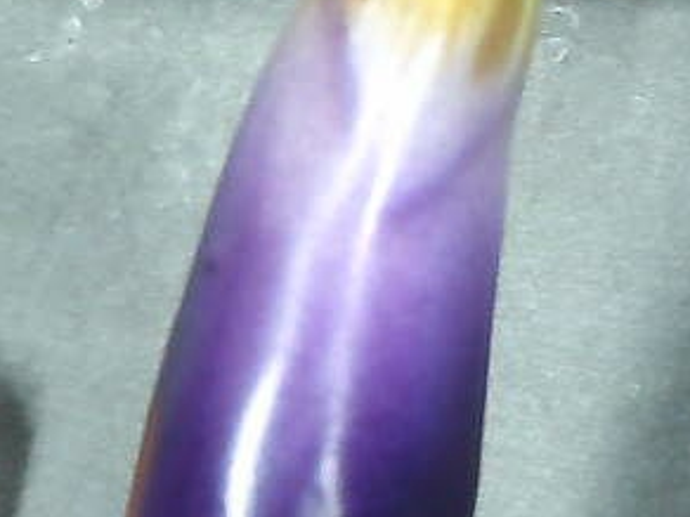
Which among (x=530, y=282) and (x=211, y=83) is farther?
(x=211, y=83)

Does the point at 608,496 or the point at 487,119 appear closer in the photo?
the point at 487,119

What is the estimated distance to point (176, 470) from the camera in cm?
9.8

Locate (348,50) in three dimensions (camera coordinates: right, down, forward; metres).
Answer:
(0.000, -0.019, 0.100)

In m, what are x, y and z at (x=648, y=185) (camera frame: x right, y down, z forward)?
(0.092, -0.022, 0.334)

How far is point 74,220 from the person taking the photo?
368mm

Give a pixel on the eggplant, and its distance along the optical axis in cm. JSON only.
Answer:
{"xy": [332, 371], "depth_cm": 9.4}

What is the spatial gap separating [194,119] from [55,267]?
0.234ft

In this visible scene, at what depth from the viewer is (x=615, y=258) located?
32.6 centimetres

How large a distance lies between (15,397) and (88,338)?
0.101ft

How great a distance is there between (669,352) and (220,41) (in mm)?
190

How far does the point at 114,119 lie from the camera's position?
383 millimetres

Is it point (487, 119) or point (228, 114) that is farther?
point (228, 114)

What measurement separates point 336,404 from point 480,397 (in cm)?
1.9

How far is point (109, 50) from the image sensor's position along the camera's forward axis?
0.397 m

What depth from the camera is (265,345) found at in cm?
9.5

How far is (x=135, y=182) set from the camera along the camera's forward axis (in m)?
0.370

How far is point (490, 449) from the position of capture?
307 millimetres
